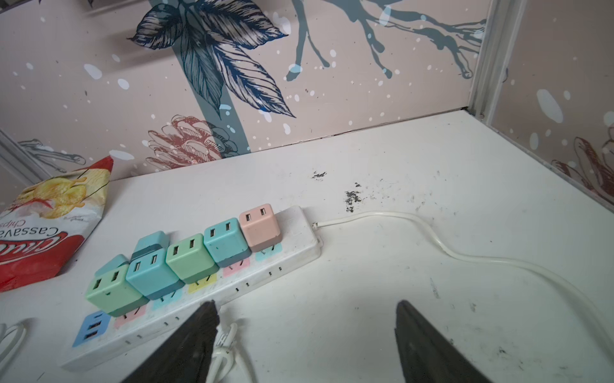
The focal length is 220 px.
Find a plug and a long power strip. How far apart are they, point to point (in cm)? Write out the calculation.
Plug: at (259, 221), depth ~ 24.8 cm
Long power strip: at (107, 335), depth ~ 23.2 cm
Difference across the image ~ 19.7 cm
Depth difference = 24.8 - 23.2 = 1.6 cm
Distance = sqrt(difference across the image**2 + depth difference**2) = sqrt(19.7**2 + 1.6**2) = 19.8 cm
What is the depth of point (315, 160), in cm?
46.0
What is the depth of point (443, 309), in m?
0.211
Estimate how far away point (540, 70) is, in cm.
36.2
